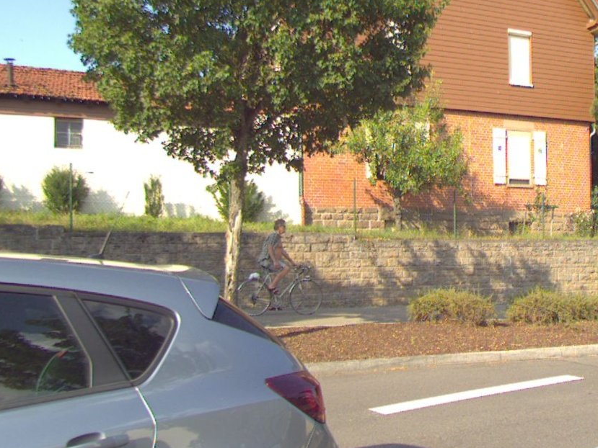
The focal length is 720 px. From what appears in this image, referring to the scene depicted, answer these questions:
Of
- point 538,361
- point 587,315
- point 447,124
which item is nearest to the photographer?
point 538,361

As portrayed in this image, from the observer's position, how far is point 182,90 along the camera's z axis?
884 cm

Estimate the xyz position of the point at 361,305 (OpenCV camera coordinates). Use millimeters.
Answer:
(1449, 1790, 16379)

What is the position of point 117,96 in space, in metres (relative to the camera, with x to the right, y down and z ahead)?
(-2.23, -1.54, 9.41)

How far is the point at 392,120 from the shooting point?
18.7 meters

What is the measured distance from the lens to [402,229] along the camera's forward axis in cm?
1911

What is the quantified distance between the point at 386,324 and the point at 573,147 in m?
14.4

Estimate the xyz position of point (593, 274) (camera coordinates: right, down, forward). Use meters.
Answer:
(8.22, 1.33, 19.10)

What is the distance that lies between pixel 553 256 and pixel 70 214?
12061 mm

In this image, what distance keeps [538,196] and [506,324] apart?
10495 mm

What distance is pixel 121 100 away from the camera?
9424 mm

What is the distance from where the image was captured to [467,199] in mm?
18856

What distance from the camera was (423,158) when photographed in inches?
687

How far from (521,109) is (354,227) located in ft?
26.6

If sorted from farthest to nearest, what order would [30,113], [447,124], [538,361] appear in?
1. [447,124]
2. [30,113]
3. [538,361]

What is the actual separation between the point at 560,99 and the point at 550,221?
3844 millimetres

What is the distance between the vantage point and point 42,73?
20973 millimetres

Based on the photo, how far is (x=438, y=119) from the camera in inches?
746

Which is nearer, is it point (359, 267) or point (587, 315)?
point (587, 315)

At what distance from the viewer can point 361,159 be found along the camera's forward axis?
19128 mm

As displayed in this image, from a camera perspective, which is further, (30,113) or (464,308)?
(30,113)

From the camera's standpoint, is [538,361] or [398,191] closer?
[538,361]

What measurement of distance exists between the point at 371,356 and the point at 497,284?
10.3 m
